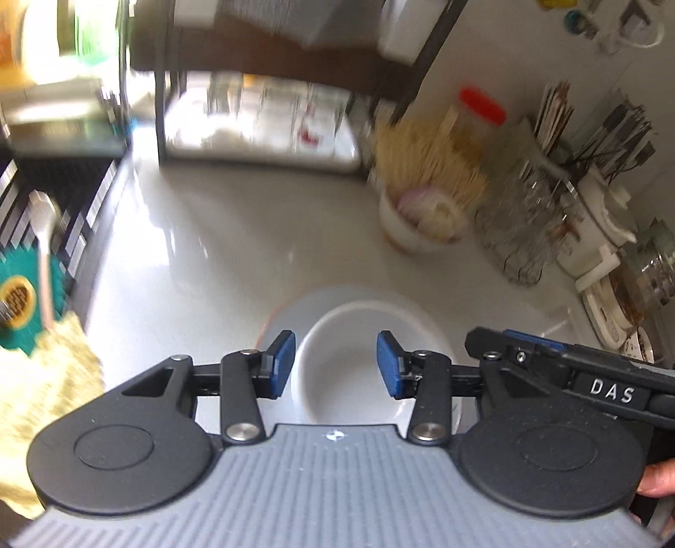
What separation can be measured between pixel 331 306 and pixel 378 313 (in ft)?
0.144

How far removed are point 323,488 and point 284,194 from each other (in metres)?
0.371

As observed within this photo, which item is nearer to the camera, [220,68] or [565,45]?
[220,68]

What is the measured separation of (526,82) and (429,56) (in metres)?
0.325

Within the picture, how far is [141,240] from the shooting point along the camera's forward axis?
0.288 m

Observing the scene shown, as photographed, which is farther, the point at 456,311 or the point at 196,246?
the point at 456,311

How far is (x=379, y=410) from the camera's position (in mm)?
256

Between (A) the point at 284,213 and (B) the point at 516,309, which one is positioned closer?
(A) the point at 284,213

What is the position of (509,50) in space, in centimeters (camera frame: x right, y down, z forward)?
(30.6, -38.0, 40.0)

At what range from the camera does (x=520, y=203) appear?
1.306 feet

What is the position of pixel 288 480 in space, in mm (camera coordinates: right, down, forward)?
(-9, 38, 46)

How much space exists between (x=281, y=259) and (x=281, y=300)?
48 millimetres

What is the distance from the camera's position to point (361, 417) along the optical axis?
25.0 centimetres

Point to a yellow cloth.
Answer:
(38,379)

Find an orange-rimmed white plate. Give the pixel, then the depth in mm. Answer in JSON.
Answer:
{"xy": [304, 304], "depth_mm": 258}

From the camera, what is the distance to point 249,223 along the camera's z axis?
0.345 meters

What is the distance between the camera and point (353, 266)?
36.3 cm

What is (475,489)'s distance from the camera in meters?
0.041

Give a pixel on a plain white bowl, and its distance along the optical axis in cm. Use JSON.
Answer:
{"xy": [349, 358], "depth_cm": 26.5}

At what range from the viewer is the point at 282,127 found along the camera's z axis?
427mm
